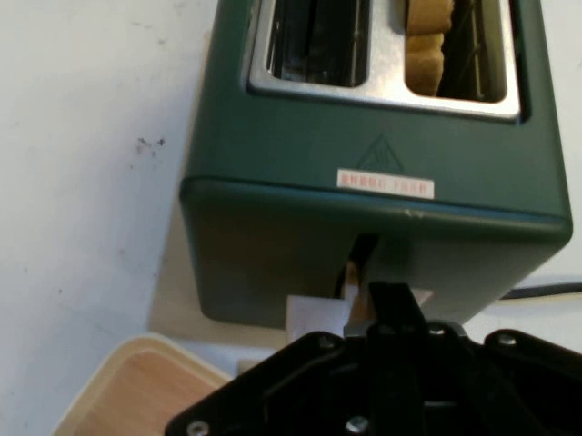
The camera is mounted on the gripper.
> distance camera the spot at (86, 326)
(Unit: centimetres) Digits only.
30.3
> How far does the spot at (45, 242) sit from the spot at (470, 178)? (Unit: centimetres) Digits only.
25.0
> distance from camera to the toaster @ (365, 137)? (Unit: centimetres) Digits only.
17.8
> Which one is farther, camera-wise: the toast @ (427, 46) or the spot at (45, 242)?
spot at (45, 242)
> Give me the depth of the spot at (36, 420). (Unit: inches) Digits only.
11.1
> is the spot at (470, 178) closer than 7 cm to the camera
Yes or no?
no
